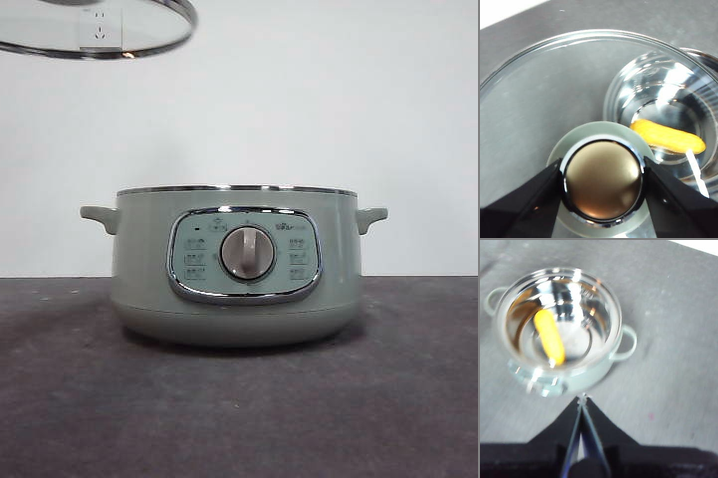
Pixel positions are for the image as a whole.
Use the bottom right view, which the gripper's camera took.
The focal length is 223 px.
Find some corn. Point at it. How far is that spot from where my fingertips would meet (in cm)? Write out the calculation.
Where the fingertips would meet: pixel (583, 401), depth ≈ 13.4 cm
Corn: pixel (550, 337), depth ≈ 46.0 cm
Forward = object depth - fingertip depth = 46.0 - 13.4 = 32.6 cm
Right of the fingertips ≈ -7.0 cm
Down from the fingertips ≈ -6.8 cm
Distance = √(forward² + right² + down²) = √(32.6² + (-7.0)² + (-6.8)²) = 34.0 cm
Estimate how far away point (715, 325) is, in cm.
56.2
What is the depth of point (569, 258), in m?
0.65
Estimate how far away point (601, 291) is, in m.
0.43
